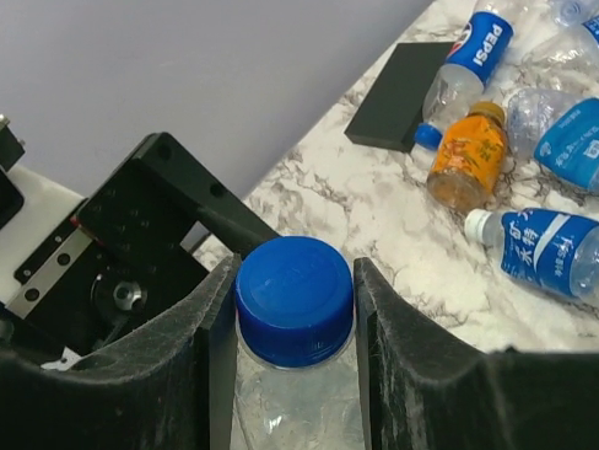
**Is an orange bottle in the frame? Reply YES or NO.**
YES.

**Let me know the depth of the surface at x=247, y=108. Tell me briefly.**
Measured from the camera, the surface at x=247, y=108 is 0.725 m away.

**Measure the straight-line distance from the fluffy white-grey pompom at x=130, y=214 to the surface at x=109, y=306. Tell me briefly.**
The camera can't see the fluffy white-grey pompom from here.

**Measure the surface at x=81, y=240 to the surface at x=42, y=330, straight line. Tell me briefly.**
The distance of the surface at x=81, y=240 from the surface at x=42, y=330 is about 0.043 m.

